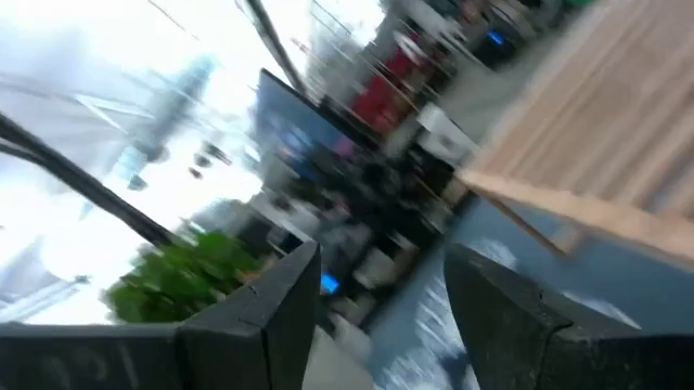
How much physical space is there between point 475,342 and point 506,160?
0.29 m

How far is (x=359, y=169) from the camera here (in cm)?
71.2

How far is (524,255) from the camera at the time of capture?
0.48m

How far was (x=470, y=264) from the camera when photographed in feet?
0.28

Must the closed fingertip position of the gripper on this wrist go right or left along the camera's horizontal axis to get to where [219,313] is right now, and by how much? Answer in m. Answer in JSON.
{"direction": "left", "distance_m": 0.034}

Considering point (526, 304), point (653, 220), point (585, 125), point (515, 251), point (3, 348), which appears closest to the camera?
point (3, 348)

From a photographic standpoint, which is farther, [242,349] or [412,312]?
[412,312]

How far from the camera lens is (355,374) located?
2.018 feet

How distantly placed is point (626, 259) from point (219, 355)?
424mm

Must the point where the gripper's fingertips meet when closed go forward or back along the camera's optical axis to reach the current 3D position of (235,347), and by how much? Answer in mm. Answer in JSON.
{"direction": "back", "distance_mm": 61}

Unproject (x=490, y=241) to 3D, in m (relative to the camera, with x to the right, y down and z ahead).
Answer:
(0.230, 0.072, 0.565)

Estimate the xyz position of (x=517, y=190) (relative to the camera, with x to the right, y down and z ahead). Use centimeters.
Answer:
(13.6, -0.5, 28.1)

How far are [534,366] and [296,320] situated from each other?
0.05m

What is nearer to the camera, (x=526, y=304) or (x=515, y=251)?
(x=526, y=304)

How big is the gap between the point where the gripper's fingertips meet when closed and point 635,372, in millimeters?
72

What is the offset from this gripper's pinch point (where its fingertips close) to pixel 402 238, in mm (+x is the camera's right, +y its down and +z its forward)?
(112, 77, 678)

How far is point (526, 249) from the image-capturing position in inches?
18.86

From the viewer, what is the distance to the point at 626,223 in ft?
0.57

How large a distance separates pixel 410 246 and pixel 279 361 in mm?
747

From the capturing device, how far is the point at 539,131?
0.31m

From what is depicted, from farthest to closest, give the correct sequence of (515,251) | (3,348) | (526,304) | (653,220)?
(515,251), (653,220), (526,304), (3,348)

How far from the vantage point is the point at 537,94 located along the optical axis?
13.96 inches

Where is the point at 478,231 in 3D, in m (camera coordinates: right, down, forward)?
(0.229, 0.061, 0.614)

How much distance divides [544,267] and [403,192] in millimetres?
343

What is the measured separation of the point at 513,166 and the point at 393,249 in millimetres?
522

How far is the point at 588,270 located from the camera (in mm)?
375

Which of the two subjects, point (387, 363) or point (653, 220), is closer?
point (653, 220)
